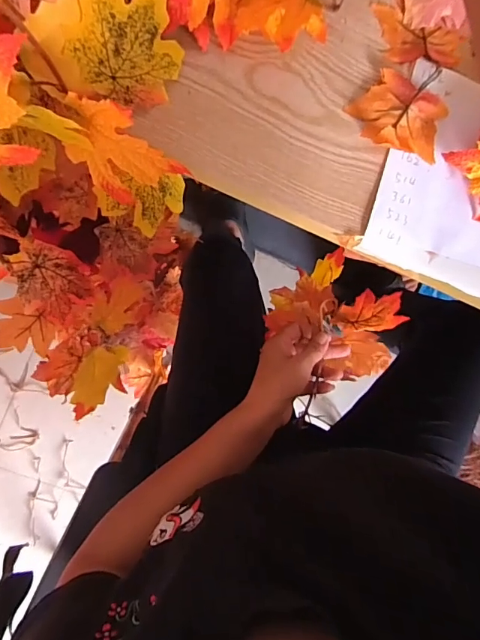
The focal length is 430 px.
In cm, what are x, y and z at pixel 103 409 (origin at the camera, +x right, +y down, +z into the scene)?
(-34.9, 23.0, 110.7)

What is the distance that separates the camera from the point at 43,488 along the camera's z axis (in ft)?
3.549

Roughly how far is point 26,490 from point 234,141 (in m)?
1.060

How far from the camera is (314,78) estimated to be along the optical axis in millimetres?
375

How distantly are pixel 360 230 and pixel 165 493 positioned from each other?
29.8 cm

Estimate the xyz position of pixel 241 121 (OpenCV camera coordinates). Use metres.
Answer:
(0.002, -0.169, 0.367)

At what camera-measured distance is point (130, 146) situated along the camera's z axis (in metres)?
0.288

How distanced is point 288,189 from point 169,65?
13.6 centimetres

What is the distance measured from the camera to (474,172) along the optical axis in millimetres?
376

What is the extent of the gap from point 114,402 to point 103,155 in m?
0.906

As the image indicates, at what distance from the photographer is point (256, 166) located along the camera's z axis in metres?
0.369

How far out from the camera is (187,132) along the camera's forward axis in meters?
0.363

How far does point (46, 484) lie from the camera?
3.553 feet

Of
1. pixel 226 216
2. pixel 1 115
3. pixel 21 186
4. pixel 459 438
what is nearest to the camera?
pixel 1 115

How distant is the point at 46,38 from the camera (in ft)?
0.927

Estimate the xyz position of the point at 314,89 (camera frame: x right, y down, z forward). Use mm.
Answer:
(65, -201, 376)

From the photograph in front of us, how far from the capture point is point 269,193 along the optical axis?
37.4 centimetres

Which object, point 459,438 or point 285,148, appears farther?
point 459,438

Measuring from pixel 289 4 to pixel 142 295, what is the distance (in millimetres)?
544

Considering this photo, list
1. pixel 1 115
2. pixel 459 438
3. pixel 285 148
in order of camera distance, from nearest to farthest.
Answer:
pixel 1 115, pixel 285 148, pixel 459 438

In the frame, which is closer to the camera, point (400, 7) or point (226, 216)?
point (400, 7)

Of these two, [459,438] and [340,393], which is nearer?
[459,438]

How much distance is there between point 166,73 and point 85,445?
967mm
